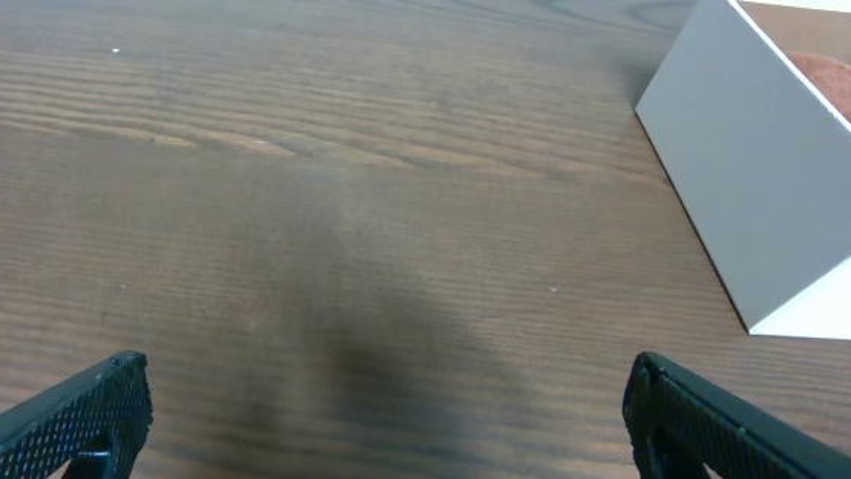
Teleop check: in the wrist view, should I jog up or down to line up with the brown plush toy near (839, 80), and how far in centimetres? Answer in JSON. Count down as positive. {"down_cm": -1.8}
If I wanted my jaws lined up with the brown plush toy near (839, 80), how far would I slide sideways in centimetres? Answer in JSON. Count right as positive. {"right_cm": 23.5}
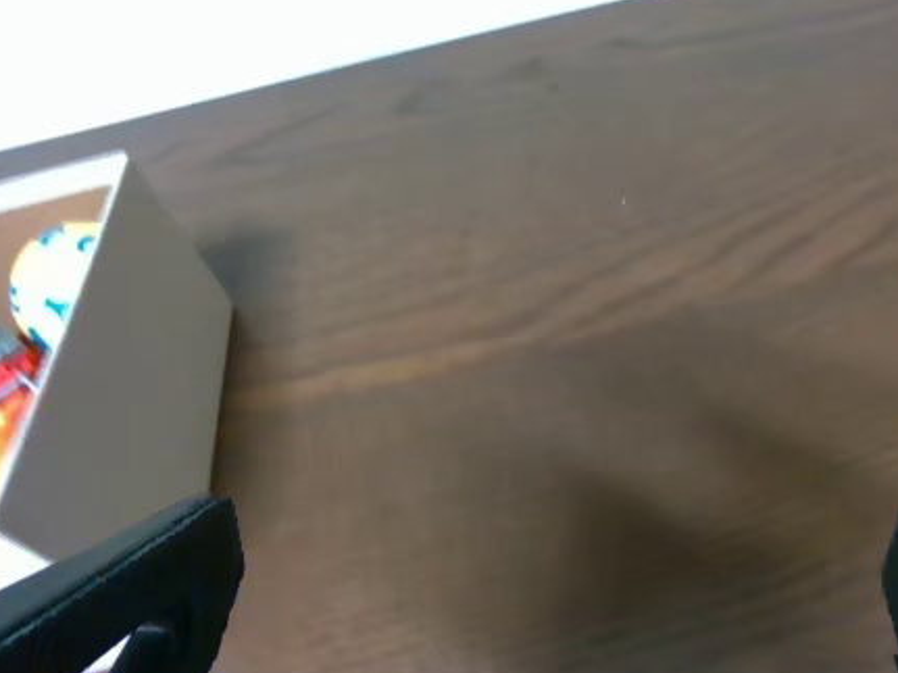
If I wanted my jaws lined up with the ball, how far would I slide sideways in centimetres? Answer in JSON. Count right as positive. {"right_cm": -21.2}
